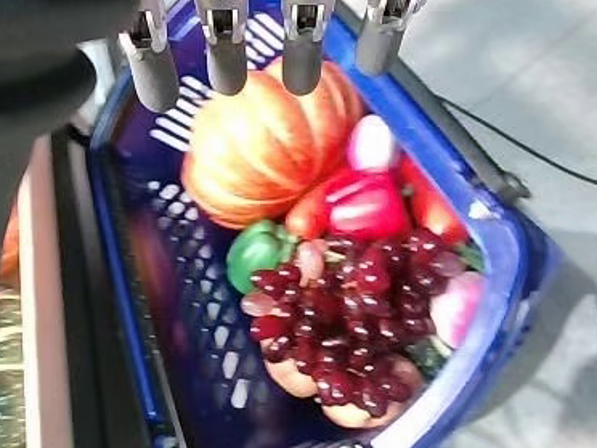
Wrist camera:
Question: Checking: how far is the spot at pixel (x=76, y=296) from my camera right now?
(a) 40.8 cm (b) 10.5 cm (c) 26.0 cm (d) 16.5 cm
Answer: a

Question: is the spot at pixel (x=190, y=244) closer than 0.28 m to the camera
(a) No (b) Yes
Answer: a

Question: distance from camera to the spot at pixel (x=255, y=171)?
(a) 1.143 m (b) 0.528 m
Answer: b

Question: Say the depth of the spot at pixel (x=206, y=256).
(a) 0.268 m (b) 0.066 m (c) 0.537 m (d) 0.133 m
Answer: c

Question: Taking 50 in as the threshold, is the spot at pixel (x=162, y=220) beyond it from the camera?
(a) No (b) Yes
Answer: a

